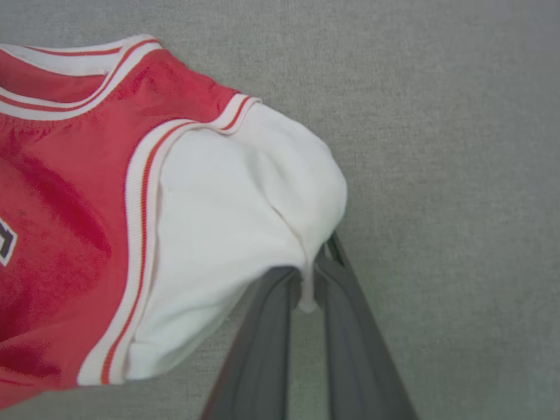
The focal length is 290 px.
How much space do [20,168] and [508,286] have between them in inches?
11.36

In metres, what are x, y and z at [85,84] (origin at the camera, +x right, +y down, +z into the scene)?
(-0.125, -0.081, 0.188)

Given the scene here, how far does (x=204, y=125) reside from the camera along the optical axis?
0.161m

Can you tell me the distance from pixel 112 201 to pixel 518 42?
289mm

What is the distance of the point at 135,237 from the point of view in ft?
0.502

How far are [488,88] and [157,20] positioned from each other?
0.762ft

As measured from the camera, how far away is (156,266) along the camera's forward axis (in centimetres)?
14.2

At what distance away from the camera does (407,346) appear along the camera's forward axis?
0.143 m

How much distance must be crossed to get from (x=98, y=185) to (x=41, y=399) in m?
0.123

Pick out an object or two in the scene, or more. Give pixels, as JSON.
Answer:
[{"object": "white sleeve", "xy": [234, 221]}]

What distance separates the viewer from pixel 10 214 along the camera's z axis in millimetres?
163

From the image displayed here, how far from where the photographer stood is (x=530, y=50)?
182mm

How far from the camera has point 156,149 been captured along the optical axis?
15.5 centimetres

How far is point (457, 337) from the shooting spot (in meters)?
0.142

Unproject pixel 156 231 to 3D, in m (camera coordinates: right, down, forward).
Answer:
(-0.063, 0.011, 0.149)
